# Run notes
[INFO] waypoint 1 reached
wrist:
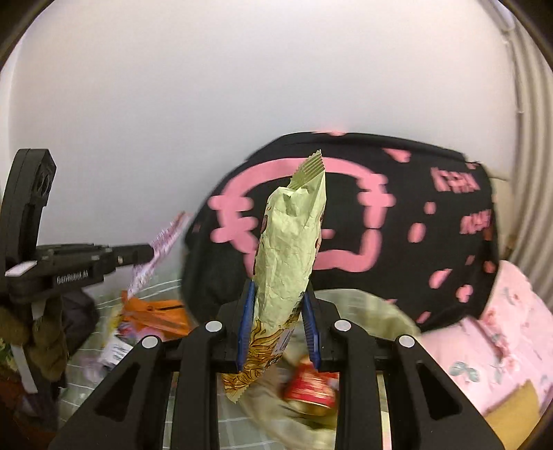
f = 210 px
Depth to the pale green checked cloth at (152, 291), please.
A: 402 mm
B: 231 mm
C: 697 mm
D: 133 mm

A

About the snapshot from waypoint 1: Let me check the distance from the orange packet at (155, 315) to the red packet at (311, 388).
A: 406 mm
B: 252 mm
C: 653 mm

B

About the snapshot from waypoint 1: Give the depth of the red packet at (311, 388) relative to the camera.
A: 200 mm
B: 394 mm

A

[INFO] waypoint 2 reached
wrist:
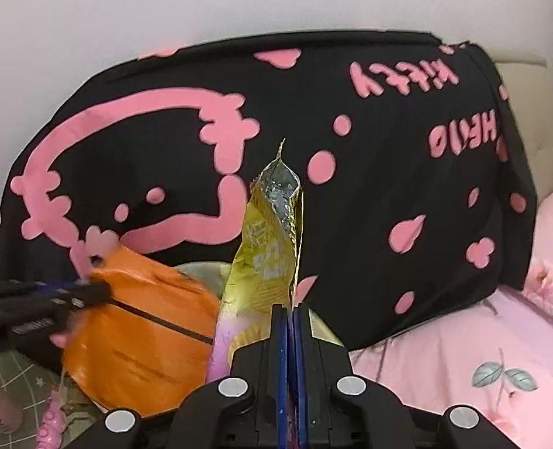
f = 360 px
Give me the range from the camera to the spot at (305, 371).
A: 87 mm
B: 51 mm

A

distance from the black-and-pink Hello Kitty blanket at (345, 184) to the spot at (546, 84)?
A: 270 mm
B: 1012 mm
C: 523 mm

B

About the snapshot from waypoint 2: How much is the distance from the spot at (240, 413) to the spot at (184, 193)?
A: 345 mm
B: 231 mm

A

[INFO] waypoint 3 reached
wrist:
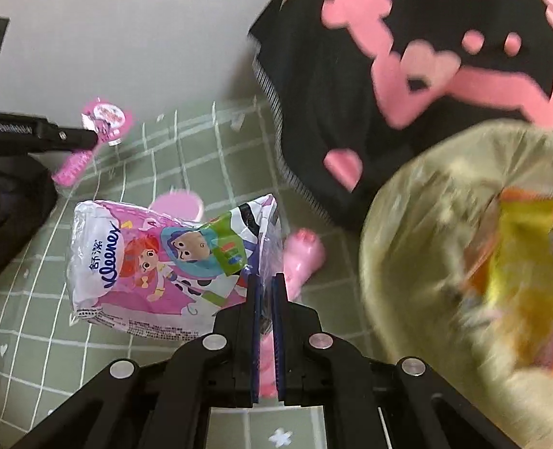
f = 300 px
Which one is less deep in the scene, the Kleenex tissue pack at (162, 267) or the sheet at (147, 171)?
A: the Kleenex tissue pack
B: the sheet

A

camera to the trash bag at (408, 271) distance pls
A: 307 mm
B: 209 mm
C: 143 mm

C

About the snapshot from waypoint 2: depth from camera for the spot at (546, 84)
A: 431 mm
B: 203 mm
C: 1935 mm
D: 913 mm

D

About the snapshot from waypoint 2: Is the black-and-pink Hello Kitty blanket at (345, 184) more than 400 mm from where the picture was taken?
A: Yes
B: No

A

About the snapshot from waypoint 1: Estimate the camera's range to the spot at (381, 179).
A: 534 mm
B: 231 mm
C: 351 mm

C

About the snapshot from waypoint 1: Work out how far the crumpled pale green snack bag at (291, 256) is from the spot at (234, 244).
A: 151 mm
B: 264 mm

B

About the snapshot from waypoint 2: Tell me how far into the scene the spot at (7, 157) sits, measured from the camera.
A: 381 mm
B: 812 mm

A

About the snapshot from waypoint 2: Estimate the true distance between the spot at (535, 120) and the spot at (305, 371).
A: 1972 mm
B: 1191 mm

B

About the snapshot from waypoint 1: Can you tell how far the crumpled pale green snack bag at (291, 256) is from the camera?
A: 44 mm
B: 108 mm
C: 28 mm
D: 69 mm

B

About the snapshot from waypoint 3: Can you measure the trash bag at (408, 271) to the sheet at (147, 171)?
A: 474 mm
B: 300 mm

B

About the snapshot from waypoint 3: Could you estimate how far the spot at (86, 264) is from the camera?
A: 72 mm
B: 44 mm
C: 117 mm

C

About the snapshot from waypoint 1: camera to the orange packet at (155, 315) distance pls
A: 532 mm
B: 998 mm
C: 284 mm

C

